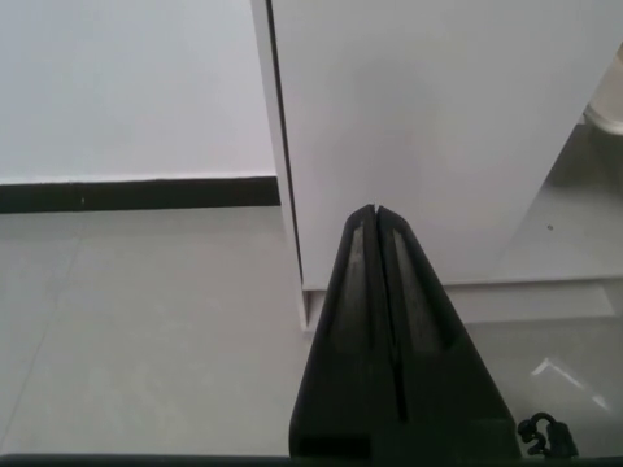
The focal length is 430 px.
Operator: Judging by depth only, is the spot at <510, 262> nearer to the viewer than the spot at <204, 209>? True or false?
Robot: true
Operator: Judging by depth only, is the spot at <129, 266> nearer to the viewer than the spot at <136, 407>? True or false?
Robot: false
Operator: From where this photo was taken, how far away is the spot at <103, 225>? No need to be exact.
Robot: 68 centimetres
